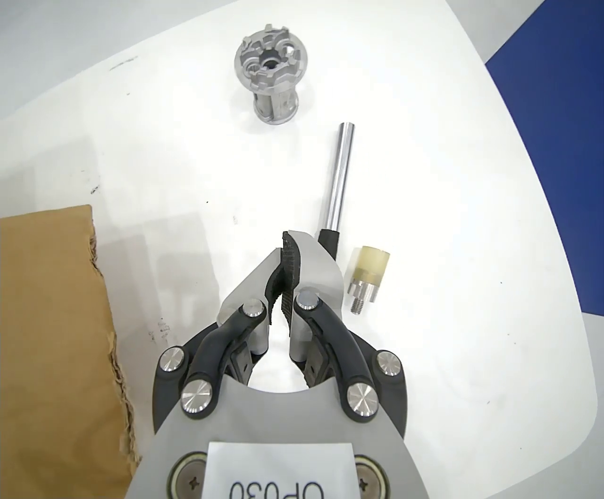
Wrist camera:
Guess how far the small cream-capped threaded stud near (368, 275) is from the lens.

Maybe 18.8 cm.

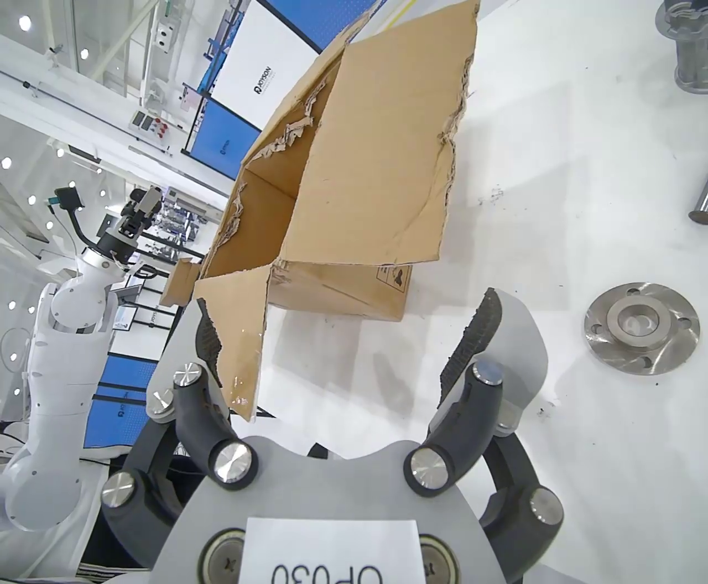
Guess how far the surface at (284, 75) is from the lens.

Maybe 292.8 cm.

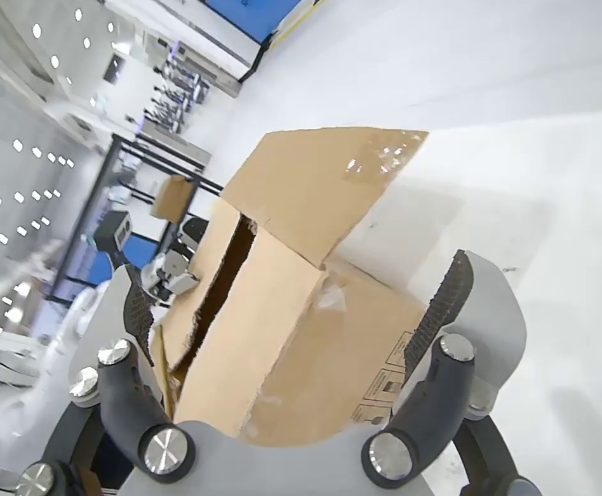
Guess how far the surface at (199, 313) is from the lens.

Maybe 40.0 cm.

